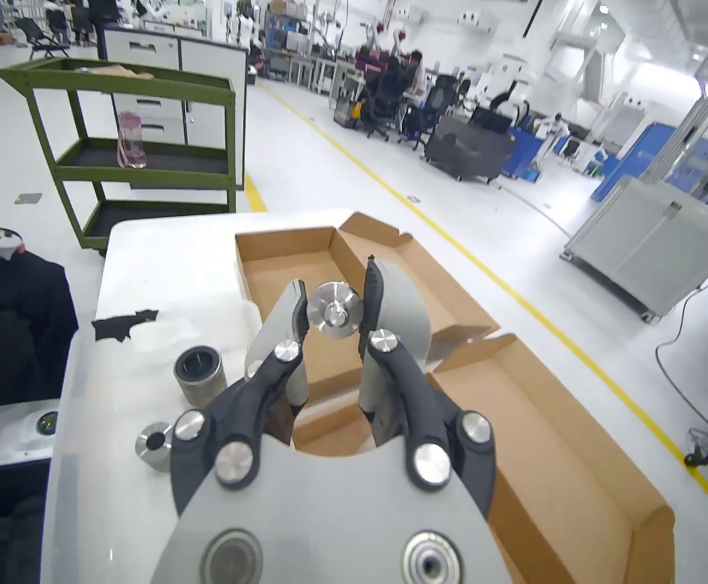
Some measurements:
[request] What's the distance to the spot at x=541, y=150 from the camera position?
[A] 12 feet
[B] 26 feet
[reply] A
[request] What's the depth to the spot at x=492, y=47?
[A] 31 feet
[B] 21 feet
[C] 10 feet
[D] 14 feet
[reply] D
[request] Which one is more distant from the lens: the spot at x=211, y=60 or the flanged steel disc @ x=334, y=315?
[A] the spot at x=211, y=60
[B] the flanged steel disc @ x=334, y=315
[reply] A
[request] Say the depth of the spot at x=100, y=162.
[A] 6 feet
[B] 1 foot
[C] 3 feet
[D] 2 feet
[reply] C
